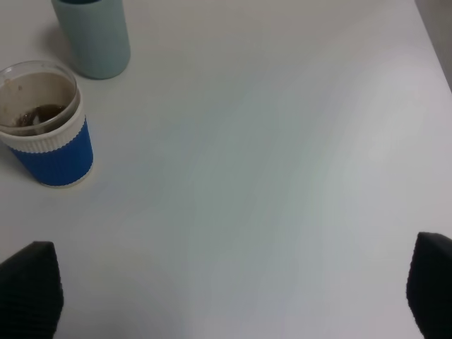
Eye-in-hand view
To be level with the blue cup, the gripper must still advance 20.4 centimetres.
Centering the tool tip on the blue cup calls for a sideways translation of 13.5 centimetres to the left.
